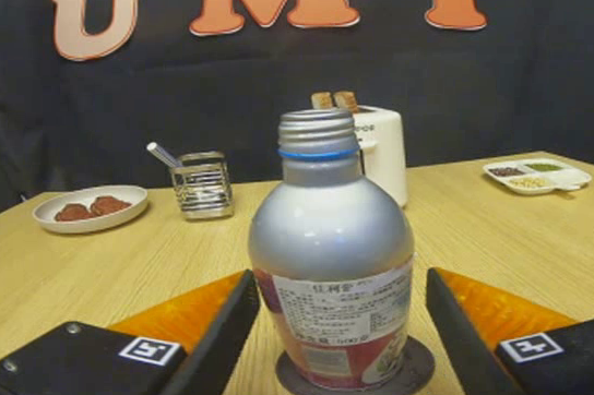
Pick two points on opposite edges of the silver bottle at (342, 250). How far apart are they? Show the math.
Real size ≈ 5.7 cm
Edge pixels: (249, 250), (414, 250)
Apparent size = 414 - 249 = 165 px
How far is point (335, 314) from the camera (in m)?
0.110
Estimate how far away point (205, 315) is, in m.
0.095
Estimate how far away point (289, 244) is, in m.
0.108
